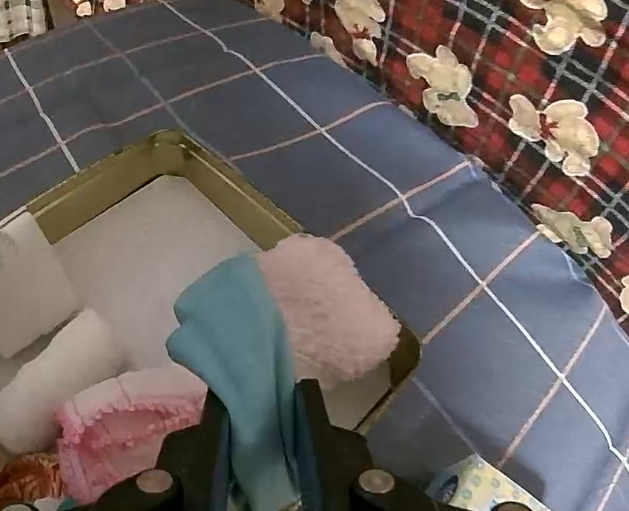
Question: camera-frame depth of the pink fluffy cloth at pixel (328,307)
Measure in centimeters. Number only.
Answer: 20.3

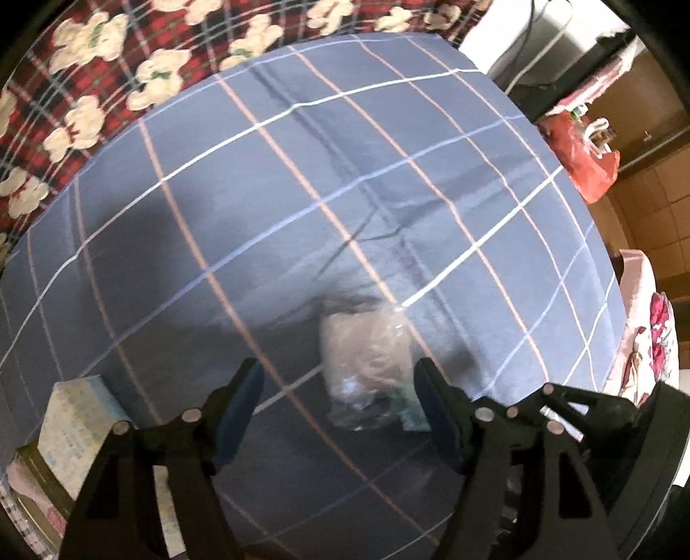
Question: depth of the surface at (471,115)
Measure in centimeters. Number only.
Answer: 22.1

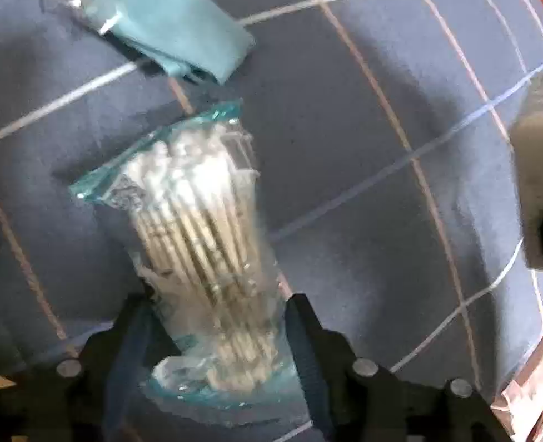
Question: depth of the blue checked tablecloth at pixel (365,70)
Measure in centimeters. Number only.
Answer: 15.7

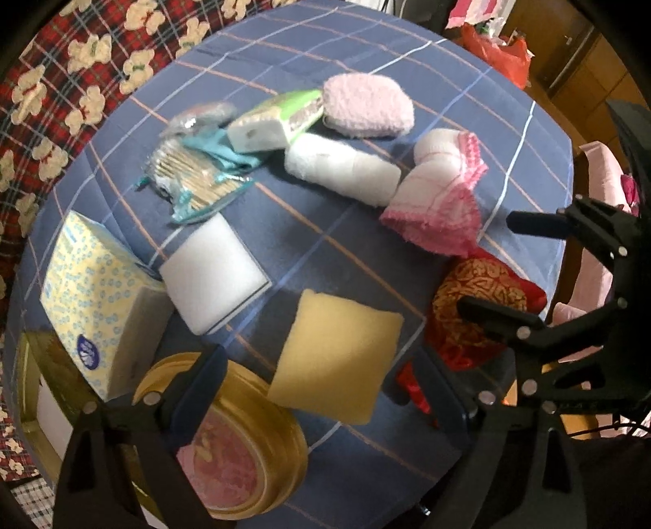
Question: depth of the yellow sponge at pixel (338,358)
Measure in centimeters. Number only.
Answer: 12.1

